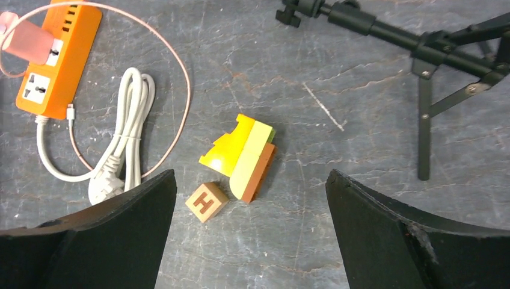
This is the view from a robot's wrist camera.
**The yellow adapter at (50,82): nearer than 79 cm to the end effector's fingertips? Return a boolean.**
True

